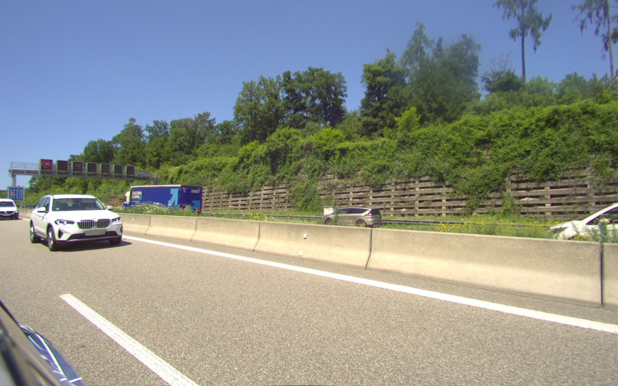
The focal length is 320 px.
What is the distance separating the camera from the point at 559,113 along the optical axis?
23698 mm

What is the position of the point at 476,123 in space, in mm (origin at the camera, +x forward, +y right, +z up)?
(27357, 14695, 5708)

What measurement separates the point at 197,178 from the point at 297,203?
965 inches

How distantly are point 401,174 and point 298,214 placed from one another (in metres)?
11.7

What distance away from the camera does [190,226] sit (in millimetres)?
11427

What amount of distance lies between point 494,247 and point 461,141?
25554mm

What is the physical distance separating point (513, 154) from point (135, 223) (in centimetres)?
2626

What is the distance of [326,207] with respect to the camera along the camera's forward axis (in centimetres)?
3457

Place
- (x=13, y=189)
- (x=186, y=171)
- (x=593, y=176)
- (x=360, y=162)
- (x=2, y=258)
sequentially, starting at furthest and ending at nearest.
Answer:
(x=186, y=171)
(x=13, y=189)
(x=360, y=162)
(x=593, y=176)
(x=2, y=258)

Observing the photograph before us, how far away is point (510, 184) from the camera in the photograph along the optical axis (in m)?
24.6

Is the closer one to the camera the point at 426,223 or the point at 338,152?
the point at 426,223

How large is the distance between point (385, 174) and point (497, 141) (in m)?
9.97

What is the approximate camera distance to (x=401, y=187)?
3060 centimetres

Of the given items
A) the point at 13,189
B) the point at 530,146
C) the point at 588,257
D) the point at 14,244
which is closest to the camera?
the point at 588,257

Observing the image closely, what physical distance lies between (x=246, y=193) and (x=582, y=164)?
3644cm

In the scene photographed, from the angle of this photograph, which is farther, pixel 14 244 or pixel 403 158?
pixel 403 158

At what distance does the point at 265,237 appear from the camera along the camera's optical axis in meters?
8.63

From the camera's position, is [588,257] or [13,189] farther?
[13,189]

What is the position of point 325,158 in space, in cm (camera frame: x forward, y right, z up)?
(3767, 255, 386)

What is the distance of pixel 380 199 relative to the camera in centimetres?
3164

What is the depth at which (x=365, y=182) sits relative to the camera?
3315 cm

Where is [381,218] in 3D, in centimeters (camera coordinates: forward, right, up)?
(2164, 521, -174)

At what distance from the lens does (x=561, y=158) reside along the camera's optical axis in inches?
901
